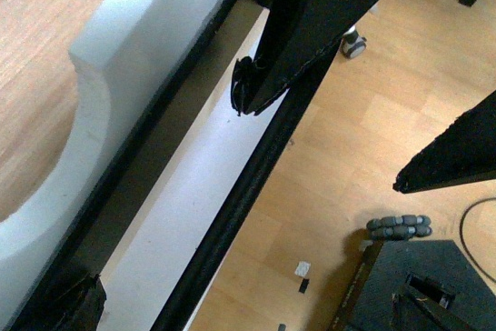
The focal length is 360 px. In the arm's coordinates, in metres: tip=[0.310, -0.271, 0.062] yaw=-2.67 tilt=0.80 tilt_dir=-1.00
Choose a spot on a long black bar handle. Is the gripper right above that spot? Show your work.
Long black bar handle: at (218, 244)
Spot straight below the gripper: (241, 302)
Offset right in the picture ≈ -0.006 m
Offset up in the picture ≈ 0.010 m
Picture right, in the arm's axes = (cos(yaw), sin(yaw)) = (cos(-2.67), sin(-2.67)) = (-0.891, -0.454)
Picture up, in the arm's axes = (-sin(yaw), cos(yaw)) = (0.454, -0.891)
Move = offset right * picture right + offset up * picture up = -0.006 * (-0.891, -0.454) + 0.010 * (0.454, -0.891) = (0.010, -0.006) m
Goal = tip + move = (0.310, -0.271) + (0.010, -0.006) = (0.320, -0.277) m
Length of the move = sqrt(0.010^2 + (-0.006)^2) = 0.012 m
Lined up (within 0.02 m)? 0.012 < 0.02, so yes
